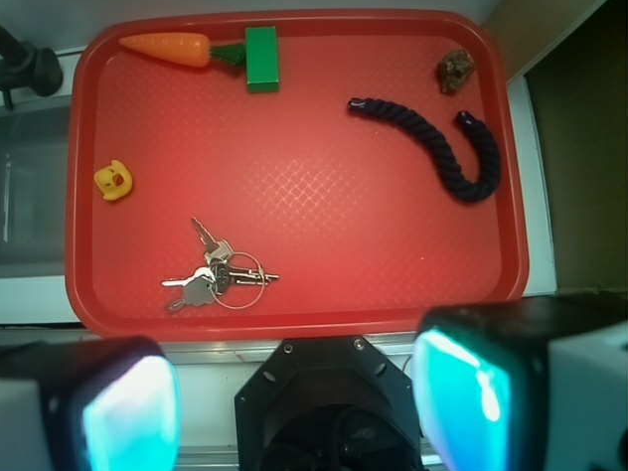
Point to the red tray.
(295, 319)
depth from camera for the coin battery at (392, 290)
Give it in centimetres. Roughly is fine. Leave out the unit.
Not in this picture.
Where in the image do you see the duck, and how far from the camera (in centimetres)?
(113, 181), 27 centimeters
